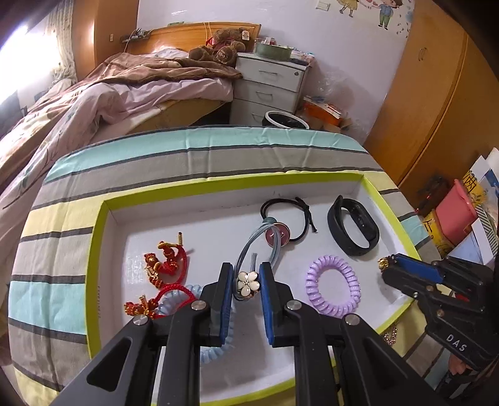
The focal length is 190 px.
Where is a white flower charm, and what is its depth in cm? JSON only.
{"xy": [248, 285], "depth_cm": 11.9}
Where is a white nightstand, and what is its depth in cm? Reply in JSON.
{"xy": [271, 85], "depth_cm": 89.0}
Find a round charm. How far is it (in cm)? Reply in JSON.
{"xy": [284, 230], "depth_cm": 15.5}
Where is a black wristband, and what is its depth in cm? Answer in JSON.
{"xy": [362, 219], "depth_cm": 18.0}
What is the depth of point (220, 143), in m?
0.24
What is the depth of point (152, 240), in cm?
14.6
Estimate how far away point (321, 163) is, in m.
0.26
